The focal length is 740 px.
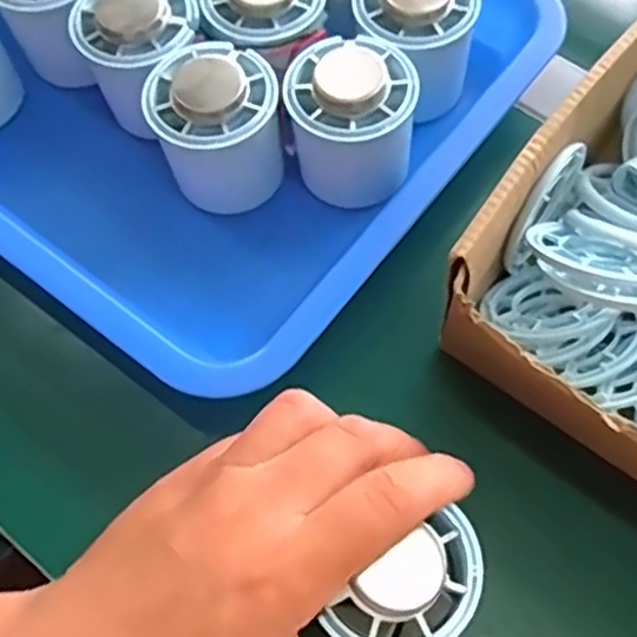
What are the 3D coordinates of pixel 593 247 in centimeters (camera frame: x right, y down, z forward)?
(11.2, -2.9, 29.7)

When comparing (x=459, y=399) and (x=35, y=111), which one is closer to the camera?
(x=459, y=399)

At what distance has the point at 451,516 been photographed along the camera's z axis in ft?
0.768

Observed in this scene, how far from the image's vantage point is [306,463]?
0.757 feet

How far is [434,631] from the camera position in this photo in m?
0.221

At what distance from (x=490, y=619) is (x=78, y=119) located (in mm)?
309

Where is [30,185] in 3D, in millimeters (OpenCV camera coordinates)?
(-150, -69, 395)

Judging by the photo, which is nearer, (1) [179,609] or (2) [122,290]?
(1) [179,609]

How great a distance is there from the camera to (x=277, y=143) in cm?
33.5

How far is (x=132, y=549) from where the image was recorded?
0.727ft

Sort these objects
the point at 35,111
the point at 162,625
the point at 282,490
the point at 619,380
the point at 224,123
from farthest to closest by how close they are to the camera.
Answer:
the point at 35,111, the point at 224,123, the point at 619,380, the point at 282,490, the point at 162,625

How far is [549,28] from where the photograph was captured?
0.343 m

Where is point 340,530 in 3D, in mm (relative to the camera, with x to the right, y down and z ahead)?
(6, 61, 211)

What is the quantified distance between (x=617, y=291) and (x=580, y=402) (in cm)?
4.8

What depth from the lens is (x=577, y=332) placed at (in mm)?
271

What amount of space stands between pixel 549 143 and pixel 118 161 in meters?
0.227

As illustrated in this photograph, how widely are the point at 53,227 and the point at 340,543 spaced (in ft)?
0.880

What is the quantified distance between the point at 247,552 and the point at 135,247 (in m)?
0.238

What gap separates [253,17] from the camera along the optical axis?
0.327 meters

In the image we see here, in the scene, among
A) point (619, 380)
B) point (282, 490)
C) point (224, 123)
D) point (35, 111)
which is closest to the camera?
point (282, 490)

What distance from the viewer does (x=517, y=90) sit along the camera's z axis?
33.1cm

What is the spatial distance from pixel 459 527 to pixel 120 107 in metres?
0.261

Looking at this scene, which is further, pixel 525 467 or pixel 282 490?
pixel 525 467
